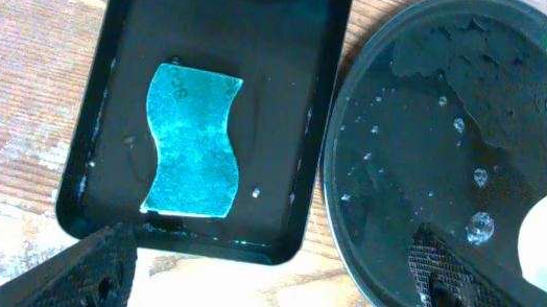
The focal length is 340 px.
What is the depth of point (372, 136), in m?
0.331
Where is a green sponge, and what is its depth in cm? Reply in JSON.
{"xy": [191, 93], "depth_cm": 27.5}
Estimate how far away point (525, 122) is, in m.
0.376
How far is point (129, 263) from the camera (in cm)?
9.4
